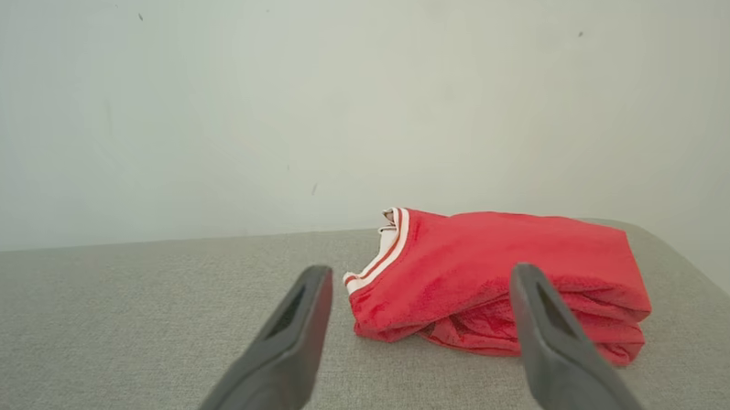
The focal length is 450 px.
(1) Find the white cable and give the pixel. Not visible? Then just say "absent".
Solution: absent
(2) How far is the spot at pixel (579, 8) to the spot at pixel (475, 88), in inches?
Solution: 6.4 in
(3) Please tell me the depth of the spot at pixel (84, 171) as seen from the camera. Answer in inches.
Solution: 27.3 in
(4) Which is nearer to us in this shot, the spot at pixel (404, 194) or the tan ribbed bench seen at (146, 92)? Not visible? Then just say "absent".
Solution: absent
